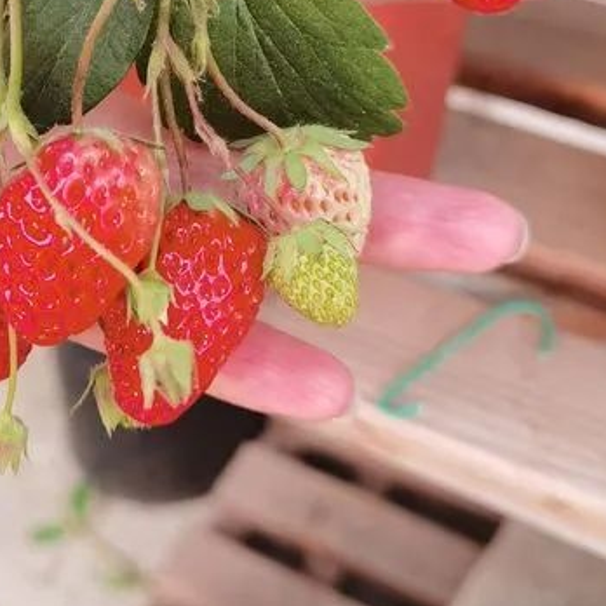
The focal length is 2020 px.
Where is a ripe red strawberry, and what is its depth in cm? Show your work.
Pixel: (194, 305)
Edges: (129, 418), (239, 218)
Apparent size = √((239 - 129)² + (418 - 218)²) = 228 px
Real size ≈ 4.1 cm
Distance from the camera = focal length · real size / apparent size = 2020 · 4.1 / 228 = 36.3 cm
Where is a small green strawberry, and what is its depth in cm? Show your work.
Pixel: (316, 274)
Edges: (289, 230), (347, 324)
Apparent size = √((347 - 289)² + (324 - 230)²) = 110 px
Real size ≈ 2.0 cm
Distance from the camera = focal length · real size / apparent size = 2020 · 2.0 / 110 = 36.7 cm
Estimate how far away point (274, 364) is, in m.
0.45
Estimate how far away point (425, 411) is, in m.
0.52
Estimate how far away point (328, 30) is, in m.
0.38
